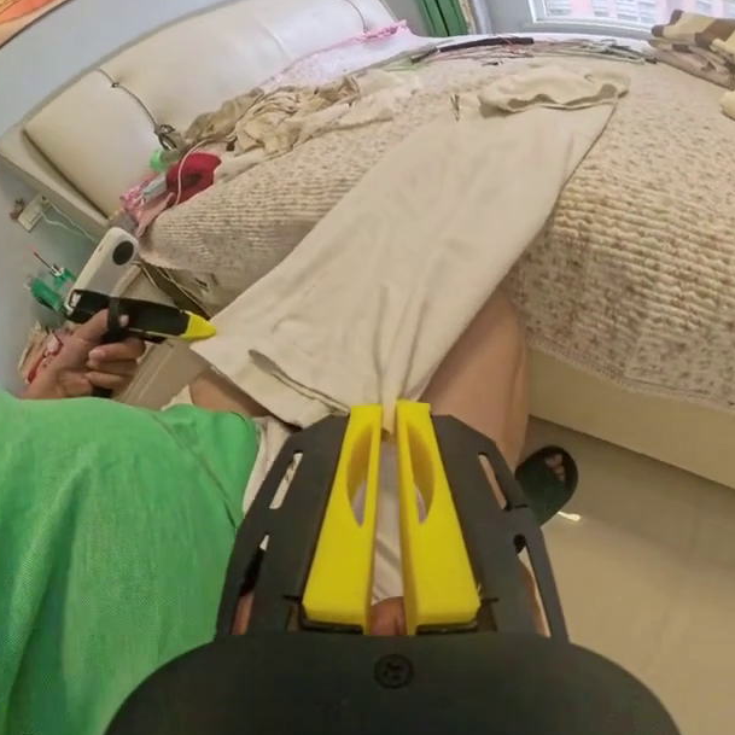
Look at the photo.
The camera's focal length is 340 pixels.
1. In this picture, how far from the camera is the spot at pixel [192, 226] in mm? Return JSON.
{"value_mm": 854}
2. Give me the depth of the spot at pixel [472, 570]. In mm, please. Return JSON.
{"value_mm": 60}
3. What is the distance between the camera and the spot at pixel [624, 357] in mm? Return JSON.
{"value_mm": 357}
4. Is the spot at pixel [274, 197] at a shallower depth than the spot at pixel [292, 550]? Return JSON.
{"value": false}
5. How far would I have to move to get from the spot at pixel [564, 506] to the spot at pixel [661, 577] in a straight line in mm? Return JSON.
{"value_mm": 324}
